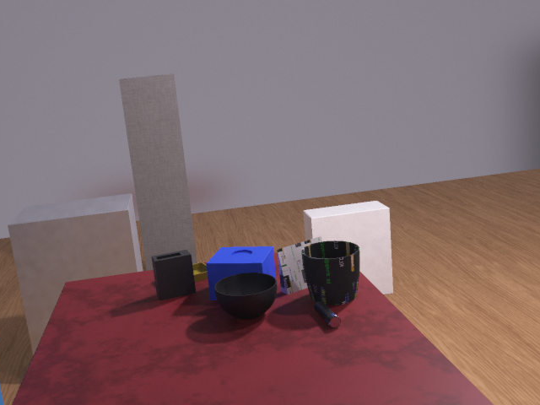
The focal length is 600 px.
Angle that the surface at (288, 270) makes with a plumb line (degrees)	15
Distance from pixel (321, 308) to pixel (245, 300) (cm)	11.8
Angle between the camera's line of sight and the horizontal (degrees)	13
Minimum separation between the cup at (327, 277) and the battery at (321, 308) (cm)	1.9
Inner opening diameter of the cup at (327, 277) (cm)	9.0
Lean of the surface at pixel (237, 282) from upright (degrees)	7
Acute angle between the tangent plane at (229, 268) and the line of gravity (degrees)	0
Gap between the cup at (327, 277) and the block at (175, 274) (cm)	20.2
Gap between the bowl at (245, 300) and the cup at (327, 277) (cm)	5.3
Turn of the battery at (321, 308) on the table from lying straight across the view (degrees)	74
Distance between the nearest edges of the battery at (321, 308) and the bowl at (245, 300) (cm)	6.2
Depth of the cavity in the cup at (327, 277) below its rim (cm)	7.5
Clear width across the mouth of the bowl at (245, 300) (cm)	9.7
